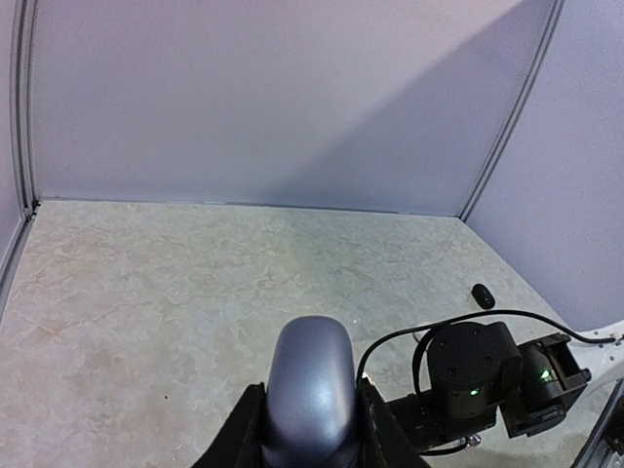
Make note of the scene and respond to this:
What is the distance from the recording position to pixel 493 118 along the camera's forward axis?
839mm

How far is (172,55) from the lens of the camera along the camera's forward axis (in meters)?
0.460

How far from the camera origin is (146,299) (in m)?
0.393

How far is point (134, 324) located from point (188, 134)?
34.8 centimetres

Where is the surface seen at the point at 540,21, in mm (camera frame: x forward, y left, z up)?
(683, -685, 616)

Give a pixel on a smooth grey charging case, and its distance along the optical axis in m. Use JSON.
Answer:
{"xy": [310, 375], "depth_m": 0.083}

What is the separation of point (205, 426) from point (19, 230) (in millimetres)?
455

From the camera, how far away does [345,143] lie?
70.0 centimetres

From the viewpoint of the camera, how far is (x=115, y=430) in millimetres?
244

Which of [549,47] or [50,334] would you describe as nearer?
[50,334]

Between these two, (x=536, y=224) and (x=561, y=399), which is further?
(x=536, y=224)

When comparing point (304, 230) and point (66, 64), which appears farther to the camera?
point (304, 230)

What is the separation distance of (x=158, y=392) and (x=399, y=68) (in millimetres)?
710

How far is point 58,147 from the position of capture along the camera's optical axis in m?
0.458

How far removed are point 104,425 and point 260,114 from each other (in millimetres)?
543

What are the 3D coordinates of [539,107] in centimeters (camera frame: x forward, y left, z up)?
(78.4, -69.0, 36.6)

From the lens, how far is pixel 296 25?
1.672 feet

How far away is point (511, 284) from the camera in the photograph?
0.736 m
